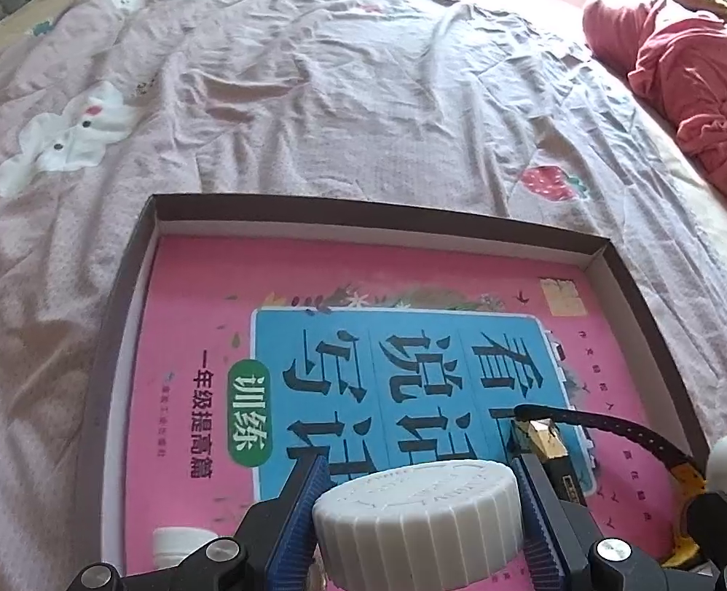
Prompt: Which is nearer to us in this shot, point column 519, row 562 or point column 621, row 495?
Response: point column 519, row 562

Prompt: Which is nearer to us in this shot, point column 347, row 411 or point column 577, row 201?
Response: point column 347, row 411

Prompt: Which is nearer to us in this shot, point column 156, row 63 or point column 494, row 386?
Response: point column 494, row 386

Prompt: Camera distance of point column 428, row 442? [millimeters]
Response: 198

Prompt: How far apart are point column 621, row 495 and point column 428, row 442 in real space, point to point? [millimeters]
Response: 115

